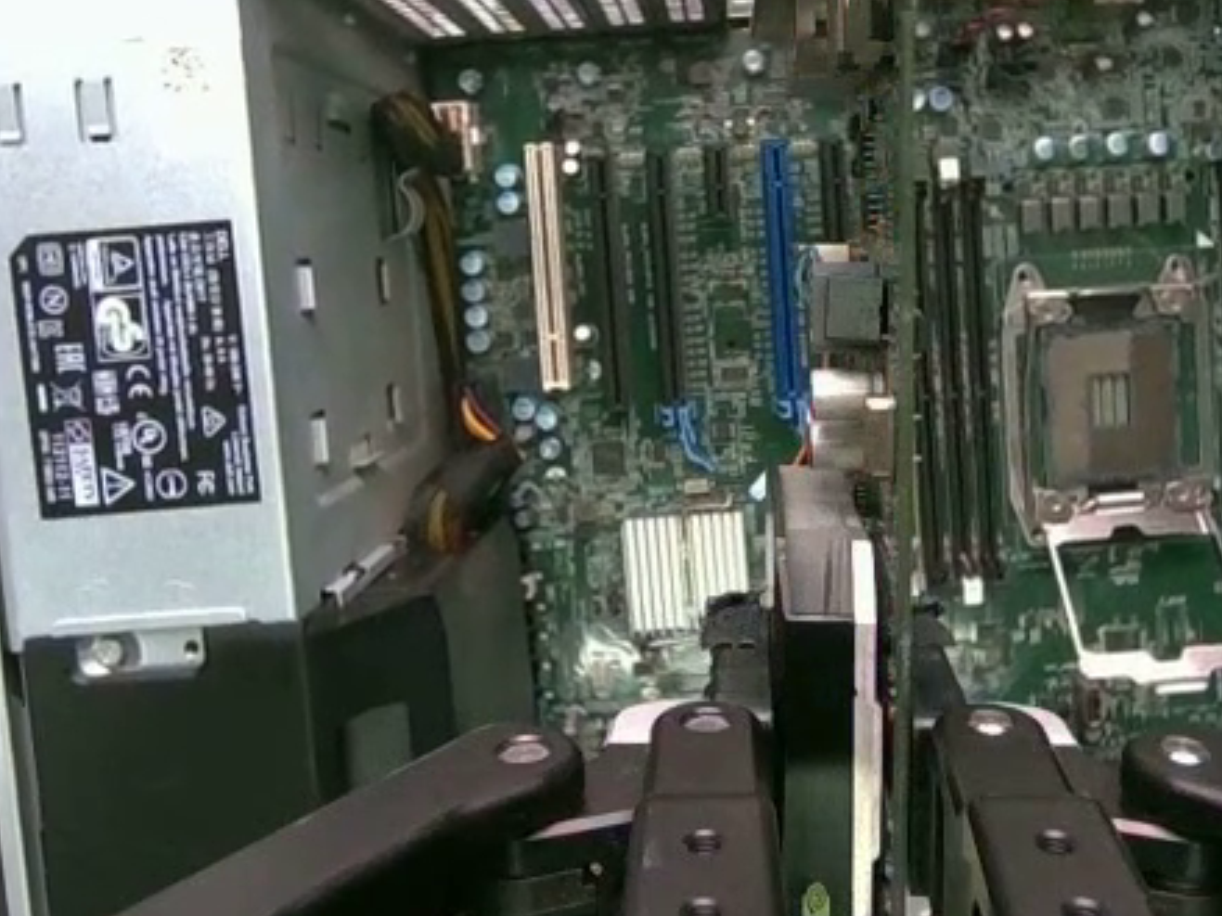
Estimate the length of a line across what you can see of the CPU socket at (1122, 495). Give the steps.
Physical span ≈ 13.7 cm
Endpoints: (1090, 288), (1153, 687)
Apparent span = √((1153 - 1090)² + (687 - 288)²) = 404 px
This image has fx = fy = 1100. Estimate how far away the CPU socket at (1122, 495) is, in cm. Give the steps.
Distance from the camera = focal length · physical span / apparent span = 1100 · 13.7 / 404 = 37.3 cm
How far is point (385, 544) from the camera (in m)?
0.313
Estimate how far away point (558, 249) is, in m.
0.377
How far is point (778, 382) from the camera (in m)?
0.390
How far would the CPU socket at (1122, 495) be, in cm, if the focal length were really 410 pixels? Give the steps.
Distance from the camera = focal length · physical span / apparent span = 410 · 13.7 / 404 = 13.9 cm
